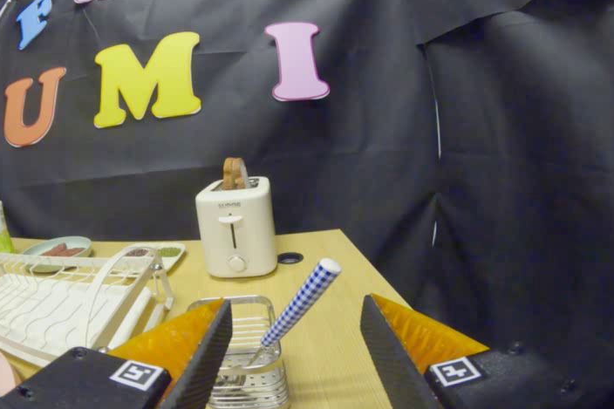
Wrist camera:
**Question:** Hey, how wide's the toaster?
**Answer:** 0.122 m.

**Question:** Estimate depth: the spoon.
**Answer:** 0.153 m.

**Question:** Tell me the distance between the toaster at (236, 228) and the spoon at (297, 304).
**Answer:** 0.292 m.

